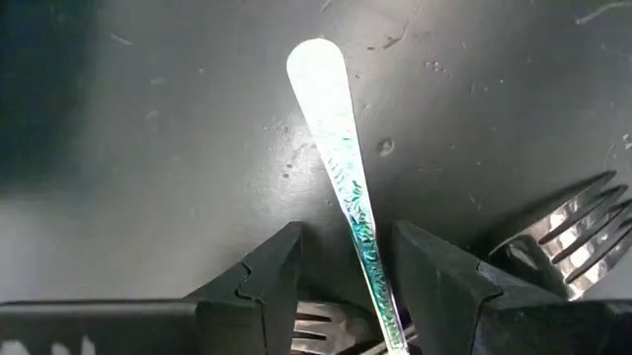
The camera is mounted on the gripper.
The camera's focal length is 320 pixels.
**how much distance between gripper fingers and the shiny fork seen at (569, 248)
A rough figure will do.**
7 centimeters

